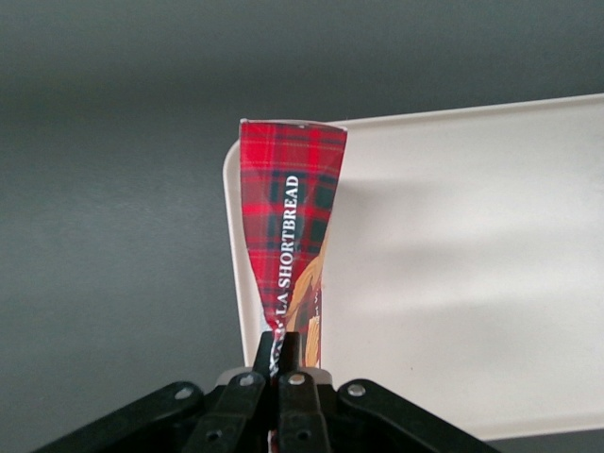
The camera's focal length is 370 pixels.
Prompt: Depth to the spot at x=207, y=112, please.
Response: Roughly 0.297 metres.

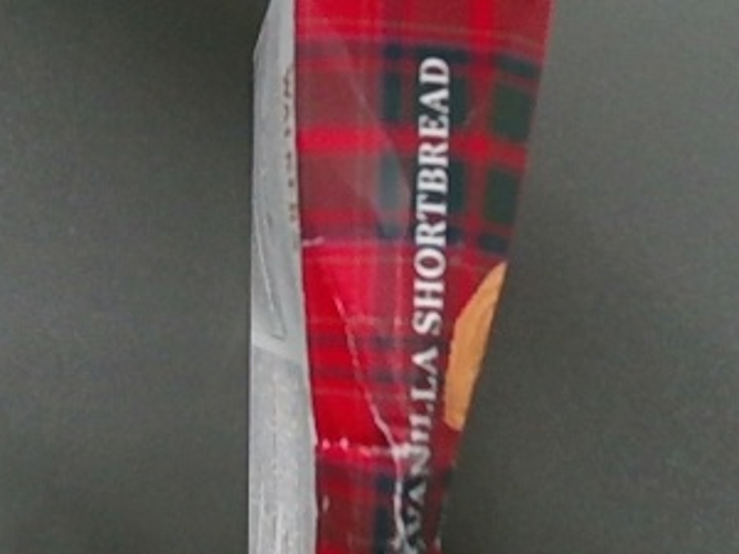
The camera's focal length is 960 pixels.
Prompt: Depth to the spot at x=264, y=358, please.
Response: Roughly 0.218 metres.

